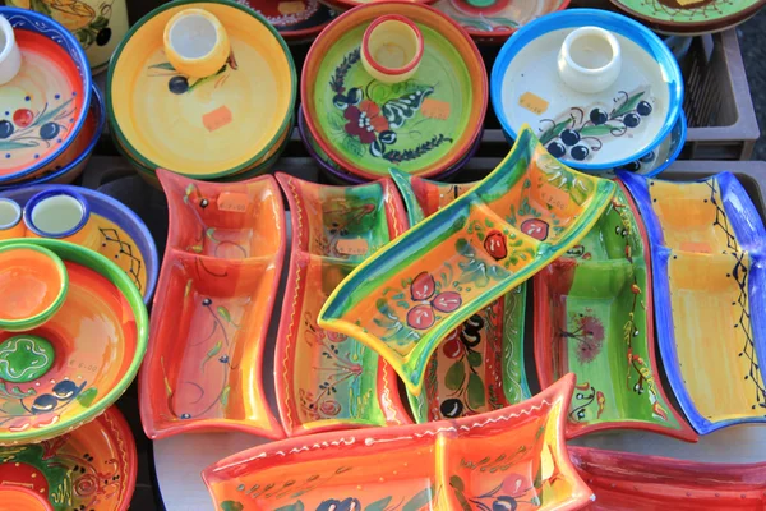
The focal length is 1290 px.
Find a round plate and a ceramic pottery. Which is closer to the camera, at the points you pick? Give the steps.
Round plate: at (589, 114), depth ≈ 112.5 cm
Ceramic pottery: at (465, 257), depth ≈ 100.7 cm
Compare the depths: 100.7 < 112.5
Closer: ceramic pottery
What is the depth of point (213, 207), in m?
1.061
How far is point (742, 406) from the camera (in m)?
0.994
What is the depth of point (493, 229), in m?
0.999
